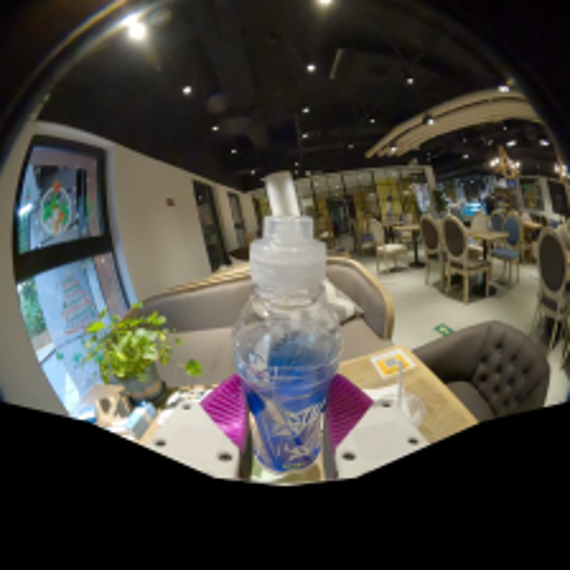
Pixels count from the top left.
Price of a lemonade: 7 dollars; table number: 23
- Camera-wise, point (220,370) or point (400,189), which is closer?
- Point (220,370).
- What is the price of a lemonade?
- A lemonade costs 7 dollars.
- Estimate how far from the lens the potted green plant at (128,352) is.
- 0.44 m.
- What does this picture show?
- A gripper with purple fingers holds a clear bottle with a blue label over a table in a room like a café, with a sofa, chairs and a potted plant around.
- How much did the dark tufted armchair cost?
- The photo doesn't show what the armchair cost, so I can't tell.
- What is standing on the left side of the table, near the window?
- A potted green plant
